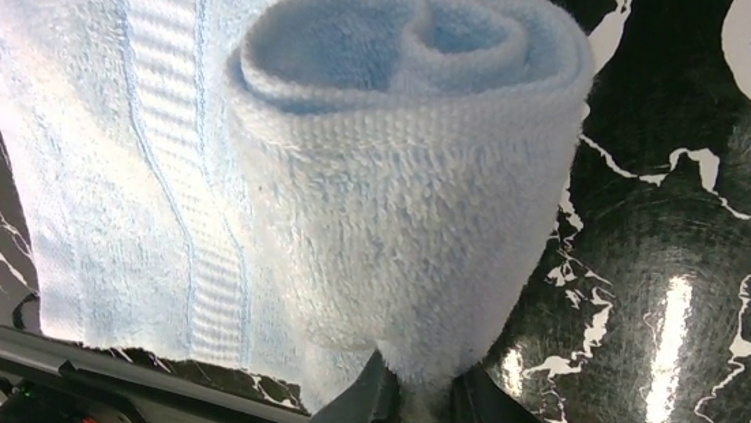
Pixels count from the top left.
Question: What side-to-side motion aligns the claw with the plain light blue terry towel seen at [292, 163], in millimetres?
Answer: The arm's lateral step to align the jaws with the plain light blue terry towel seen at [292, 163] is 25 mm left.

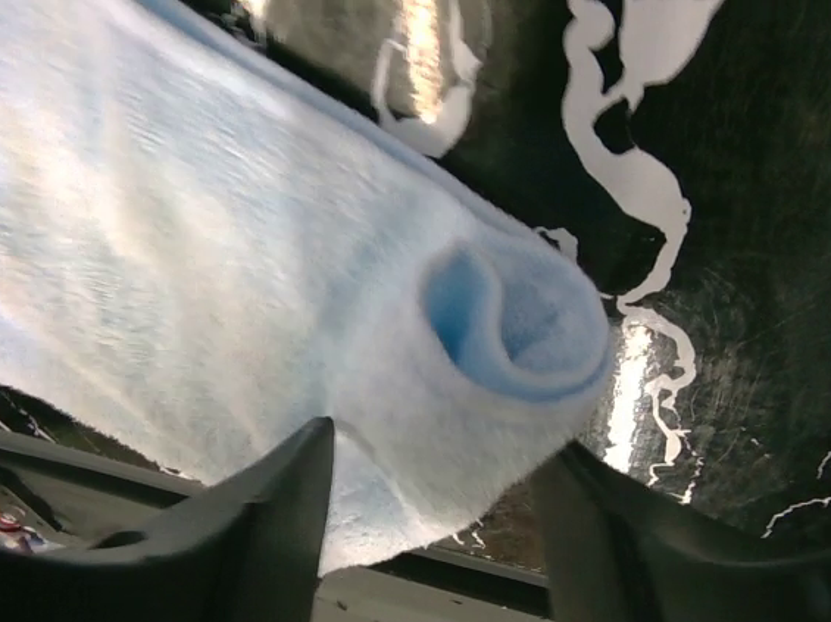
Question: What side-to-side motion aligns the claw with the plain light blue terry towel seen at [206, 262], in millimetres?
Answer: The arm's lateral step to align the jaws with the plain light blue terry towel seen at [206, 262] is 56 mm left.

